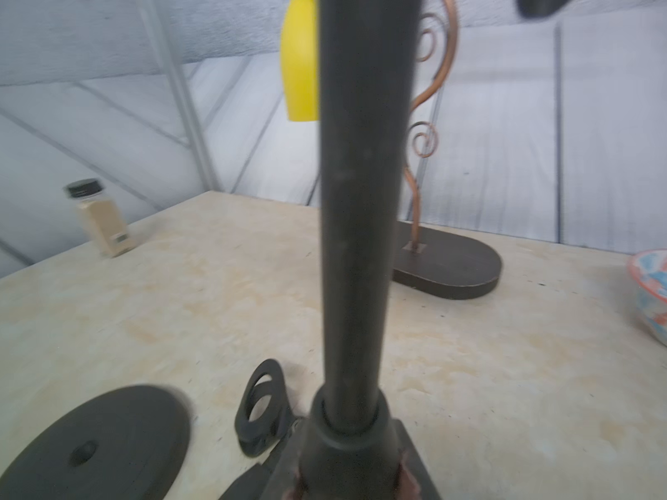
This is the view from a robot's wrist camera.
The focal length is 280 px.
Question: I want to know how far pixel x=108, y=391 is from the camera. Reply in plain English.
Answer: Pixel x=108, y=391 has a depth from the camera of 25.4cm.

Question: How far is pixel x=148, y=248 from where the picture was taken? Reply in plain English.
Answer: The range from the camera to pixel x=148, y=248 is 48.7cm.

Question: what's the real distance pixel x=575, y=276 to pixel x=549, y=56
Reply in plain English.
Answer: The Euclidean distance from pixel x=575, y=276 to pixel x=549, y=56 measures 26.1cm.

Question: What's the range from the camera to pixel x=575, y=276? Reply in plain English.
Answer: The range from the camera to pixel x=575, y=276 is 32.2cm.

